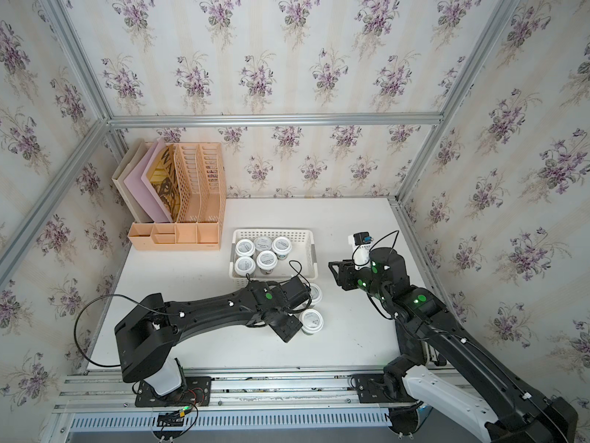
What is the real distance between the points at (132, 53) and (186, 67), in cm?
15.8
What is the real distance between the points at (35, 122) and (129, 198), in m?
0.312
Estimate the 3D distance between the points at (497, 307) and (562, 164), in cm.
41.3
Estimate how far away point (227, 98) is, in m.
0.940
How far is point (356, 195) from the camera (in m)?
1.273
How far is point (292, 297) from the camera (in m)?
0.622
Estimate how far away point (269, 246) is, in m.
0.990
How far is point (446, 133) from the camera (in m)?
0.992
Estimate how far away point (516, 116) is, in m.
0.735
